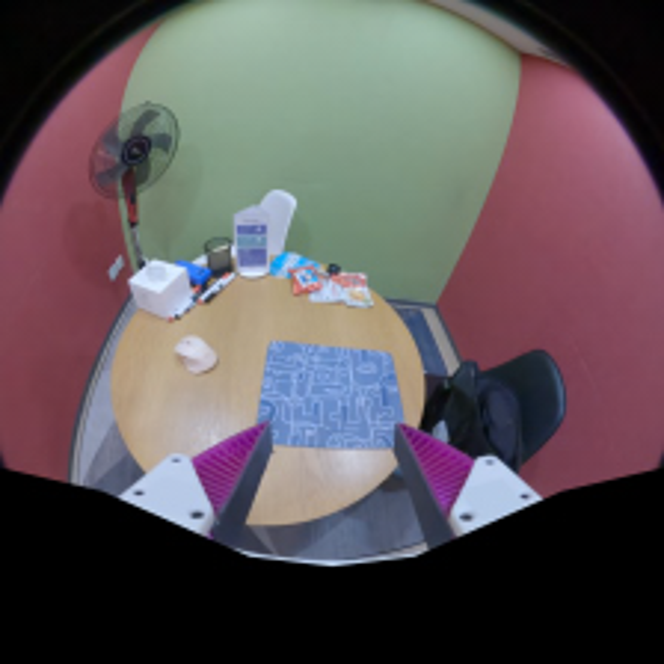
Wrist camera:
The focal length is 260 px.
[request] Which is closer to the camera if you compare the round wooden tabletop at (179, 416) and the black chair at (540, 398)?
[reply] The round wooden tabletop, I think.
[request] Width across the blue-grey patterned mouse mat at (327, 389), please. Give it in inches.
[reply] The blue-grey patterned mouse mat at (327, 389): about 11.7 inches.
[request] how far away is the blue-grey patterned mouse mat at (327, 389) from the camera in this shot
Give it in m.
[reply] Its depth is about 0.539 meters.
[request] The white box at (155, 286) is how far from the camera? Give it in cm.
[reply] Roughly 52.8 centimeters from the viewpoint.
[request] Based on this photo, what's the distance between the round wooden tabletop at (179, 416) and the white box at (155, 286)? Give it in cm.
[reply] I'd say 32.9 centimeters.
